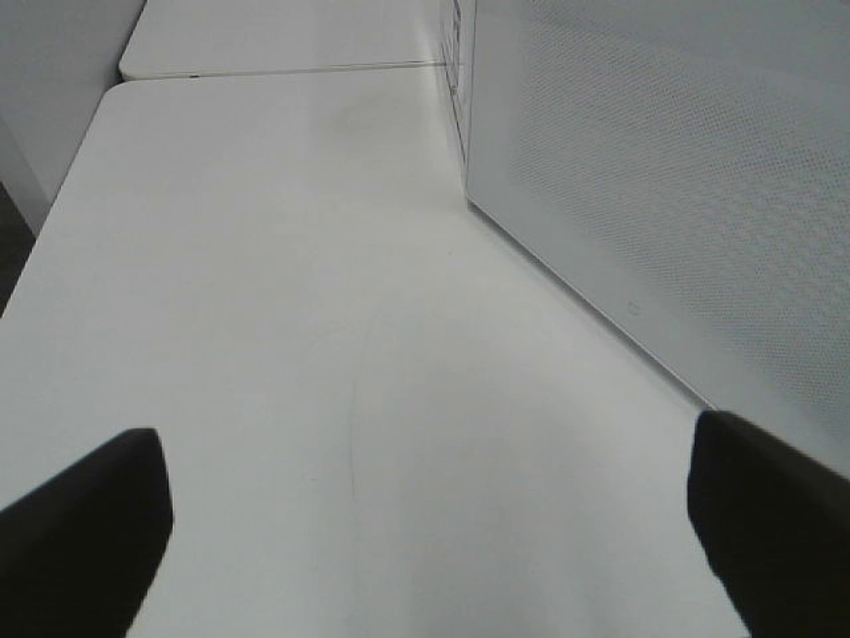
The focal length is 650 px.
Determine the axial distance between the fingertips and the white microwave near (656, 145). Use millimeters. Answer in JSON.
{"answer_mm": 261}
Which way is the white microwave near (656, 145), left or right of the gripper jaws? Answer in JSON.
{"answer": "right"}
